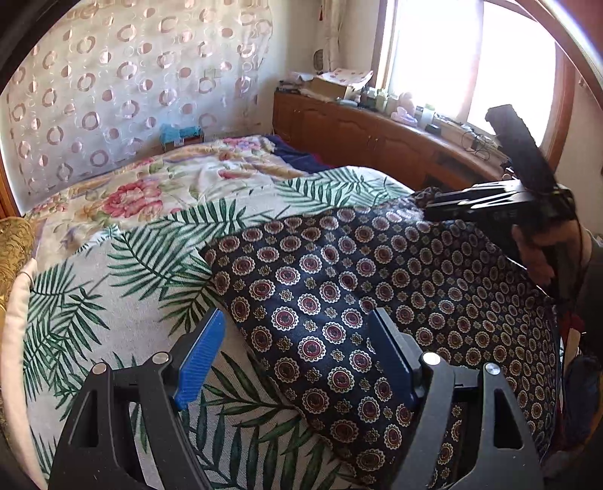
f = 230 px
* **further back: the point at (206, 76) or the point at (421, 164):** the point at (206, 76)
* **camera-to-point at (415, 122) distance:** 43.1 inches
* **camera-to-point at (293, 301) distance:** 5.6 inches
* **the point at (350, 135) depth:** 51.6 inches
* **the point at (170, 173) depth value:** 31.4 inches
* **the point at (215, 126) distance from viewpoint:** 60.5 inches
